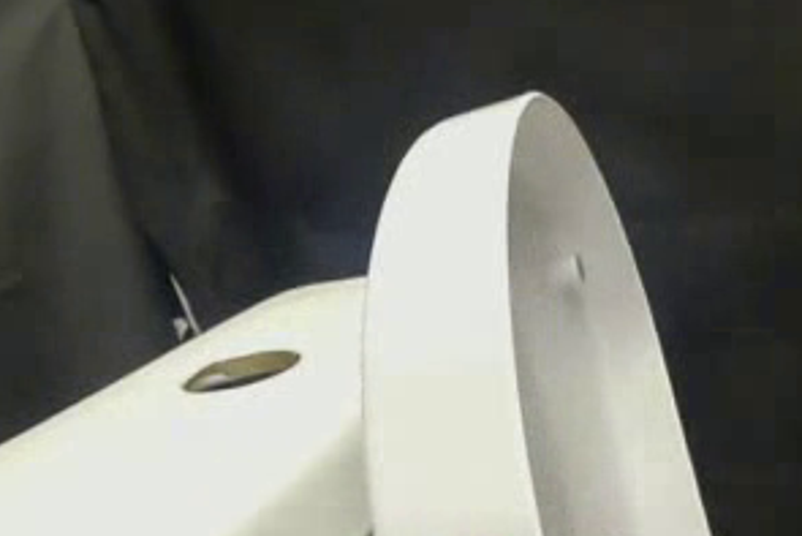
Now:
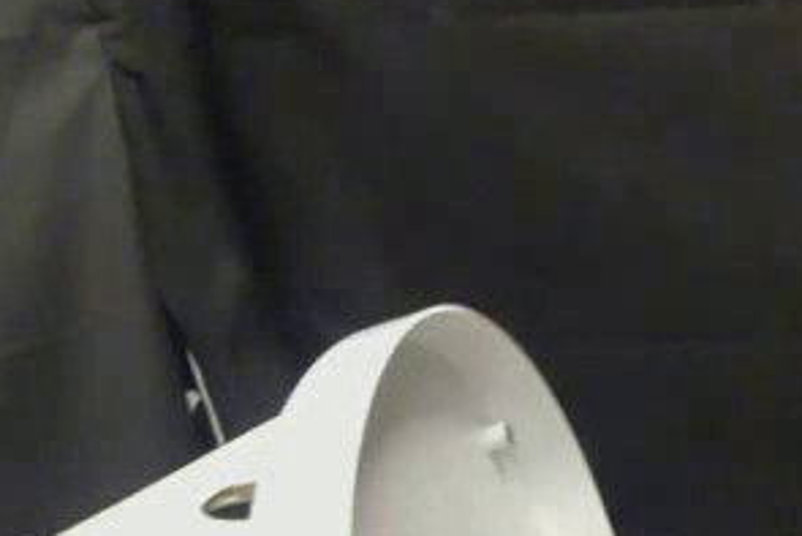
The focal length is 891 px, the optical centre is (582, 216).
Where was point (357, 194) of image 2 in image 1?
[332, 97]
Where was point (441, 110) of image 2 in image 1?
[411, 3]
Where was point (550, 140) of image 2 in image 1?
[525, 24]
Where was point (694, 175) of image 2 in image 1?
[675, 49]
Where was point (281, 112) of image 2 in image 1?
[247, 22]
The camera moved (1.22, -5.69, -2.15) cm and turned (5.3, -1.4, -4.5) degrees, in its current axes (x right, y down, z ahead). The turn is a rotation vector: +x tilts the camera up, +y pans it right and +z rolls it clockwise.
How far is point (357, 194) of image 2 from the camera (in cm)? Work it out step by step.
Same point in image 1: (332, 97)
Lens distortion: too large to triangulate
Depth by eye ≈ 103.0 cm
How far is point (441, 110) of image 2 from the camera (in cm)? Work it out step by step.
Same point in image 1: (411, 3)
Lens distortion: too large to triangulate
Depth by eye ≈ 98.9 cm
